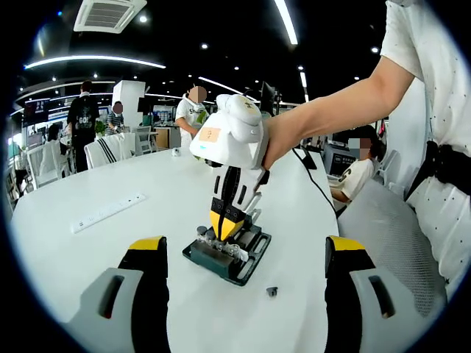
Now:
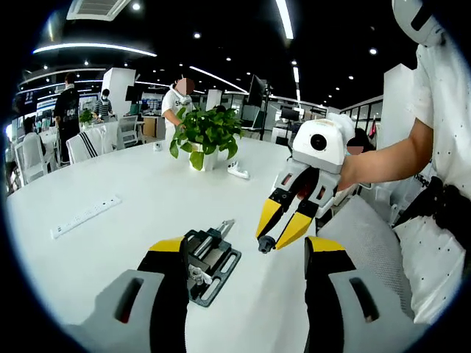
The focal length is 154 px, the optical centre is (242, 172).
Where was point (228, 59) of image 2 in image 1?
[236, 68]
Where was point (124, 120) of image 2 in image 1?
[137, 130]
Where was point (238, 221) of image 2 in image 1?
[263, 211]
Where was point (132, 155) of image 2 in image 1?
[152, 159]
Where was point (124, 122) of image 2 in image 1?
[137, 132]
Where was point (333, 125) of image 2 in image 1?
moved
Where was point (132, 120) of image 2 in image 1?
[146, 131]
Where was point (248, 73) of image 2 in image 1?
[256, 81]
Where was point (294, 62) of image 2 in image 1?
[300, 68]
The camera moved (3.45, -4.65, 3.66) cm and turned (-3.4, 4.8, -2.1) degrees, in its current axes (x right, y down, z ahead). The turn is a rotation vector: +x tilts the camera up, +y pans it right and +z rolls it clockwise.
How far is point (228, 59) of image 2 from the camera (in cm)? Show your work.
Same point in image 1: (236, 68)
Lens distortion: too large to triangulate
Depth by eye ≈ 353.5 cm
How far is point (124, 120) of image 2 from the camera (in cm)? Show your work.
Same point in image 1: (137, 130)
Lens distortion: too large to triangulate
Depth by eye ≈ 215.1 cm
